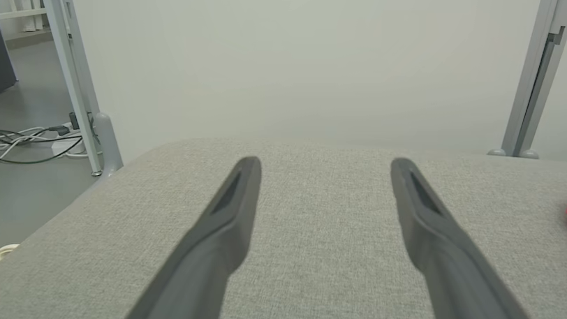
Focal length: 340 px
the spot at (36, 157) or the spot at (246, 48) nearer to camera
The spot at (246, 48)
Is it the spot at (471, 66) or the spot at (417, 139) that's farther from the camera?
The spot at (417, 139)
What's the distance to the spot at (331, 40) from the camera position, in cm?
67.7 cm
What's the front-to-back distance from the spot at (304, 187) to the spot at (47, 139), relative to the camera, in cm?
100.1 cm
how far apart the spot at (471, 66) and the spot at (47, 139)
[cm]
143.5 cm
How far apart, point to point, are the spot at (331, 40) and the spot at (246, 48), in cm?
18.3 cm
